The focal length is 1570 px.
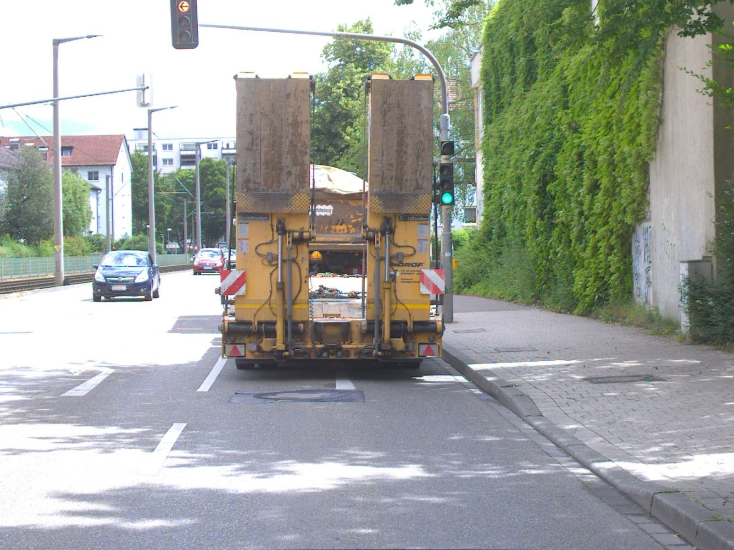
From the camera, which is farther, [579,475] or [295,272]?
[295,272]

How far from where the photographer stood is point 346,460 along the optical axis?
1159cm

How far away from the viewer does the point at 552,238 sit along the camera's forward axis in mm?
33962

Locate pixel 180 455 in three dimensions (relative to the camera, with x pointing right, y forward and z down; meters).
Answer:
(-1.40, 11.83, 1.35)

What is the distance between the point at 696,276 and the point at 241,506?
14.6 m

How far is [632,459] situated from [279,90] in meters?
7.33

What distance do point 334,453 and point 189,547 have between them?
3.84m

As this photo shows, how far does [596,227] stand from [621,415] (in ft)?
51.9

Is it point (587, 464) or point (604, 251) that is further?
point (604, 251)

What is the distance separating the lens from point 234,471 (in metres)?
11.0

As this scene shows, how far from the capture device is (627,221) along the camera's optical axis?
27246 millimetres

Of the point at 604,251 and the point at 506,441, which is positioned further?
the point at 604,251

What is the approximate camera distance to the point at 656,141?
24299 millimetres

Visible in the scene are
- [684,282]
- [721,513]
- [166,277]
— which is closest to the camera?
[721,513]

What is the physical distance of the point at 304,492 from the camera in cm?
1001

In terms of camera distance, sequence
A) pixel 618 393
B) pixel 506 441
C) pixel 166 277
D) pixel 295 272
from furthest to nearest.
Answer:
pixel 166 277
pixel 295 272
pixel 618 393
pixel 506 441

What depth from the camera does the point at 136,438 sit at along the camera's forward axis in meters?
12.9

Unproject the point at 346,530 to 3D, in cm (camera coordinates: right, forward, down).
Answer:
(-12, 876, 141)

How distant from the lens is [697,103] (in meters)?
22.5

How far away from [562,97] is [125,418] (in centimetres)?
2219

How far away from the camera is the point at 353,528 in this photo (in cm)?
876

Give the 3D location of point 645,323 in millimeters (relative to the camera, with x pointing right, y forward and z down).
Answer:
(4568, 25729, 793)

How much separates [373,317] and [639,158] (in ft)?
31.2
